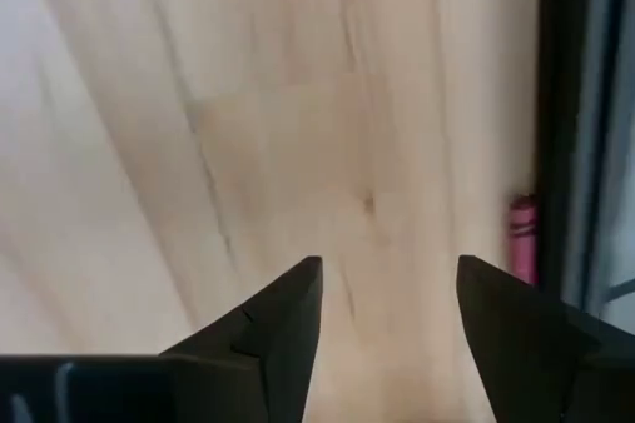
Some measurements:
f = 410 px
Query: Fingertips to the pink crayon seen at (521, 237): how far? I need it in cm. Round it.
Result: About 6 centimetres
